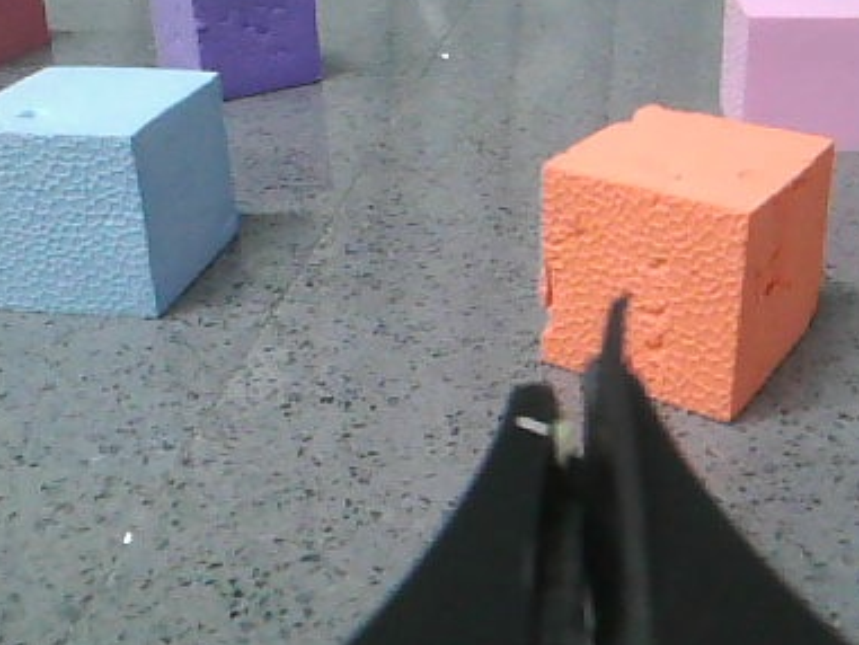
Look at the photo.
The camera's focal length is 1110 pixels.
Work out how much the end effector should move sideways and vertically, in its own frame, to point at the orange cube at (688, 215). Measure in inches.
You'd move 1.1 in right and 1.5 in down.
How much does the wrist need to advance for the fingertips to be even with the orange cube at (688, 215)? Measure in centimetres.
About 15.4 cm, forward only.
